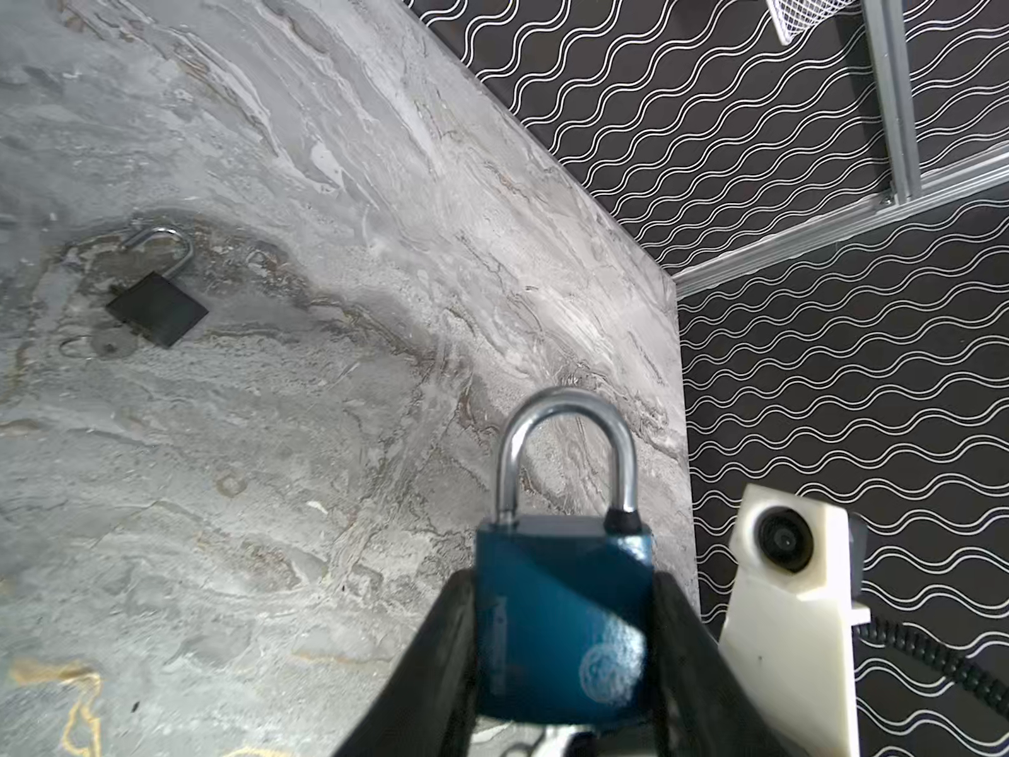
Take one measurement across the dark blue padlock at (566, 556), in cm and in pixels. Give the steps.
Physical span: about 3.6 cm
Opposite edges: (475, 554), (652, 558)
Apparent span = sqrt((652 - 475)^2 + (558 - 554)^2) = 177 px
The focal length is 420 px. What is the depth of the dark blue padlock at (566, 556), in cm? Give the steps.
Distance from the camera = focal length * physical span / apparent span = 420 * 3.6 / 177 = 8.5 cm
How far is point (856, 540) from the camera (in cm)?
15.4
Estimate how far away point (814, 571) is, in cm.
14.6
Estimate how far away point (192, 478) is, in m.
0.237
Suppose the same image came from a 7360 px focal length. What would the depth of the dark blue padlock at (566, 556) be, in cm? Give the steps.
Distance from the camera = focal length * physical span / apparent span = 7360 * 3.6 / 177 = 149.7 cm
